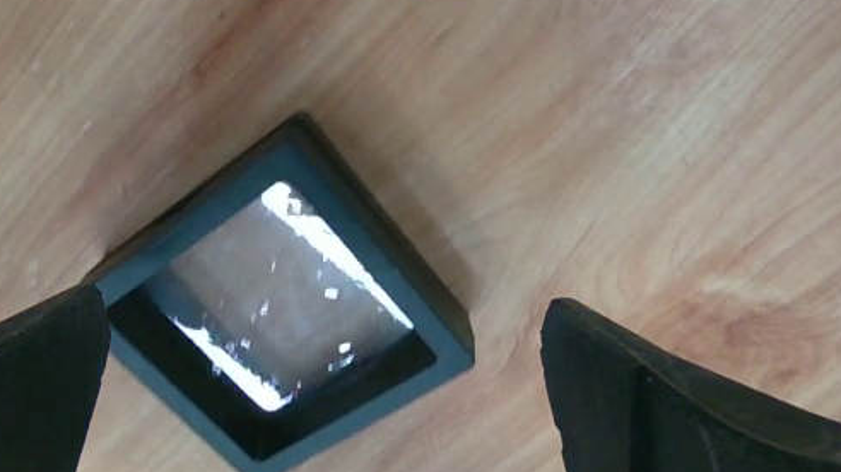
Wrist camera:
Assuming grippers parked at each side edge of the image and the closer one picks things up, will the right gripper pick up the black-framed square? No
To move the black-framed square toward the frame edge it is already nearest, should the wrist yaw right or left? Right
